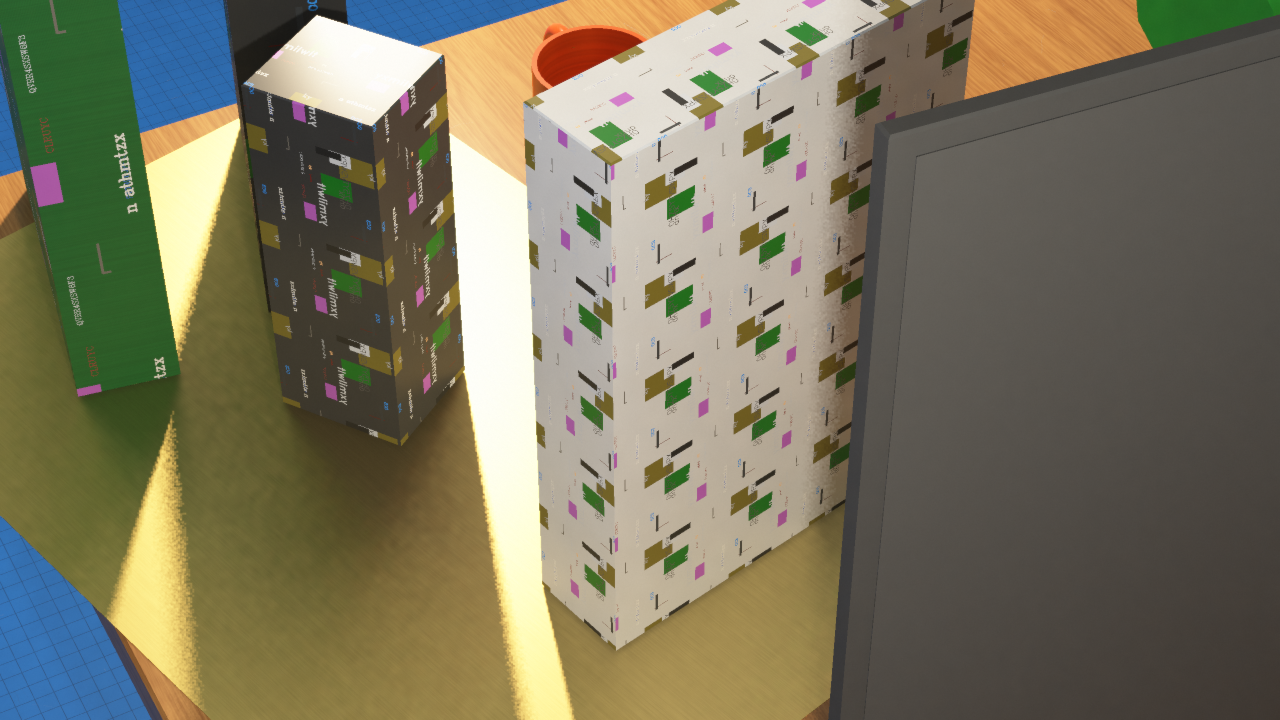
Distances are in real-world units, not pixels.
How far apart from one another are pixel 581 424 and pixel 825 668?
0.18 metres

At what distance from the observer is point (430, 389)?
129.6 cm

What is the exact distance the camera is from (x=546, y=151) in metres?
1.02

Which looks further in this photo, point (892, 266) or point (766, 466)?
point (766, 466)

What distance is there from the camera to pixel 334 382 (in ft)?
4.20

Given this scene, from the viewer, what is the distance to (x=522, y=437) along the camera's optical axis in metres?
1.29

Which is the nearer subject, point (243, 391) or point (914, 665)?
point (914, 665)

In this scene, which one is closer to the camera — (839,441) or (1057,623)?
(1057,623)

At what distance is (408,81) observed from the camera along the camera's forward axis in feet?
3.85

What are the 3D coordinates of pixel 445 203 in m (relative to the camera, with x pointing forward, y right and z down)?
(1.242, -0.097, -0.078)

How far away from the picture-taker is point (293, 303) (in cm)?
125.5

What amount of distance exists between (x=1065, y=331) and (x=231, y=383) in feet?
2.18

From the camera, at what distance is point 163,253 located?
55.13 inches

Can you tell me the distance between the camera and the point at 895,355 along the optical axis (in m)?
0.73

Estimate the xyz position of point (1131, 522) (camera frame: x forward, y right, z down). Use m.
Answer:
(0.833, 0.164, 0.054)

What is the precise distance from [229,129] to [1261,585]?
78.5cm

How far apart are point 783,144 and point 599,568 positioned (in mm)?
227

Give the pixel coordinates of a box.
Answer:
(358, 225)
